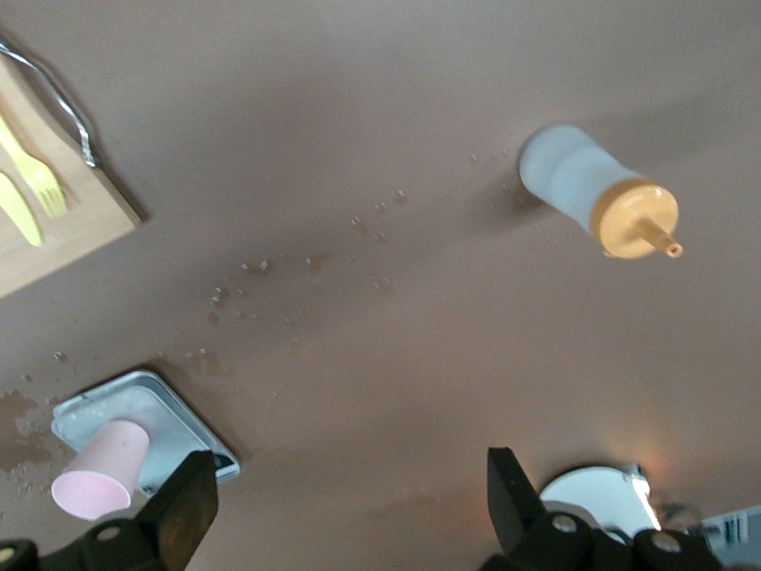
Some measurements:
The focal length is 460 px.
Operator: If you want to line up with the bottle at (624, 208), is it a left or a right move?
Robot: right
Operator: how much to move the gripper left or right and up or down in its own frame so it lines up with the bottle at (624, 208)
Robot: right: 17.5 cm and up: 9.5 cm
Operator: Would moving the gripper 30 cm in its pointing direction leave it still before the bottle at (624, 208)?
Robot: no
